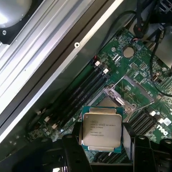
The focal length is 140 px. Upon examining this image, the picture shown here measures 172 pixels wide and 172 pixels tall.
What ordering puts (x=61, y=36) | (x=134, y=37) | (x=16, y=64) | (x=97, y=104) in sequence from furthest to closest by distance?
1. (x=16, y=64)
2. (x=61, y=36)
3. (x=97, y=104)
4. (x=134, y=37)

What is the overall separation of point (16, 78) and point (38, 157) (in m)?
0.275

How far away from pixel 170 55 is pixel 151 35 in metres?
0.053

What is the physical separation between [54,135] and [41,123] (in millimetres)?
37

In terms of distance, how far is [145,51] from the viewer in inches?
10.17

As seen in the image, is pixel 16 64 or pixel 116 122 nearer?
pixel 116 122

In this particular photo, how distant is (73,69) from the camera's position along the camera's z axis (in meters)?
0.222

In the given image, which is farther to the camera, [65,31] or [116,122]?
[65,31]

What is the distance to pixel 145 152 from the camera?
8.0 cm

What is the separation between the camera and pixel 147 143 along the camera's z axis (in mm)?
91

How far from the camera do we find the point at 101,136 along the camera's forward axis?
0.442 ft

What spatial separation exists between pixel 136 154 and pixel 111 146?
58 mm

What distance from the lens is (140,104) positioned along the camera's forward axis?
266 millimetres

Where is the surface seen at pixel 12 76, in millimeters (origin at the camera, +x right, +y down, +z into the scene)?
(-166, -22, 325)

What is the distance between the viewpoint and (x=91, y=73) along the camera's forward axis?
0.274 meters

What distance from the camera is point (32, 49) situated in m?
0.313

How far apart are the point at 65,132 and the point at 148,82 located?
7.67 inches

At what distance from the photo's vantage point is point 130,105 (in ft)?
0.834

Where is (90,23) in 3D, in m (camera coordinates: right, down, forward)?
(0.004, -0.054, 0.122)

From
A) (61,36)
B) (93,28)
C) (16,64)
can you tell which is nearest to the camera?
(93,28)

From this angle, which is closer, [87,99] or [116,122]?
[116,122]

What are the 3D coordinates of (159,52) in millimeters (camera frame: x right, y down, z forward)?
(142, -64, 266)

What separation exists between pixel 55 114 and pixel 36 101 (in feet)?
0.517
